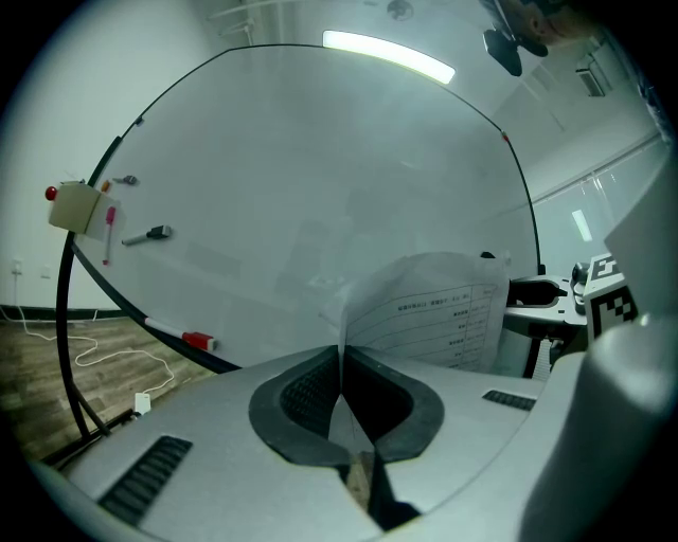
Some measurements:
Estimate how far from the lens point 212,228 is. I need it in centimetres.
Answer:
Approximately 16.0 cm
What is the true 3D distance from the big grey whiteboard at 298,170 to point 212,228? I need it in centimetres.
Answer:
Approximately 12.9 cm
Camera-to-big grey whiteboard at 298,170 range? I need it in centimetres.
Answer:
Approximately 18.4 cm
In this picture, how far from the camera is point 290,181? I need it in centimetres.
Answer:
Approximately 18.0 cm
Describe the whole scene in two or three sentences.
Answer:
A gripper with black-lined jaws holds a sheet of printed paper in front of a large whiteboard on a dark-framed stand. Several markers rest on the left side of the board, near a pale box-like object, and a second gripper is visible on the right. The room has a wood-look floor with a white cable on it, and a bright light shows at the top.
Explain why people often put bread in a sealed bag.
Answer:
A sealed bag keeps the bread from drying out and going stale quickly.
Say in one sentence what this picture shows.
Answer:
It shows a wrist or gripper camera's view of jaws gripping a printed sheet in front of a whiteboard with markers on it.
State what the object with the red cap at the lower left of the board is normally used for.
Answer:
Writing or drawing on a whiteboard.
